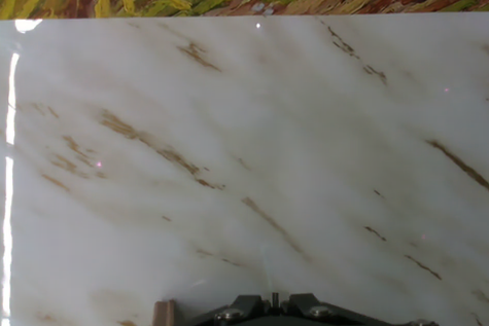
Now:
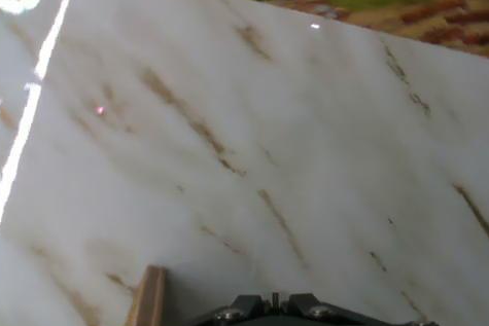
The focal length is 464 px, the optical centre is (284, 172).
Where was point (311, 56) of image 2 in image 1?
[257, 55]
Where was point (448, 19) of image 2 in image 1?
out of view
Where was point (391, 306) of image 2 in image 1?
[402, 276]
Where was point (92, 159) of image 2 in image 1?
[73, 213]
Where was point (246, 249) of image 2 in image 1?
[246, 259]
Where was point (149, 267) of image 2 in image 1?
[157, 303]
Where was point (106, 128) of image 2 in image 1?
[79, 179]
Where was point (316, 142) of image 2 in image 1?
[285, 137]
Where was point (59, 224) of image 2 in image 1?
[58, 285]
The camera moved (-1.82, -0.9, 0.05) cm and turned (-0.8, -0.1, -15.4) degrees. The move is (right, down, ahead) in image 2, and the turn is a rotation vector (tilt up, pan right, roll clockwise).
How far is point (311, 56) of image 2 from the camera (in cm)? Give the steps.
Match in image 1: (257, 55)
Lens distortion: small
Corrected for the turn = (257, 55) rotated by (0.8, 0.1, 15.4) degrees = (291, 45)
Shift in x = 291 − 311 = -20 px
Pixels from centre = 291 − 284 = 7 px
Depth = (focal length × move right − pixels from centre × move ahead) ÷ shift = (464 × (-1.82) − 7 × 0.05) ÷ (-20) = (-844.48 − 0.35) ÷ (-20) = -844.83 ÷ (-20) = 42.2 cm
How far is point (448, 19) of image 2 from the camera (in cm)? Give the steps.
Match in image 1: out of view, so can't triangulate
Depth by eye ≈ 42.3 cm
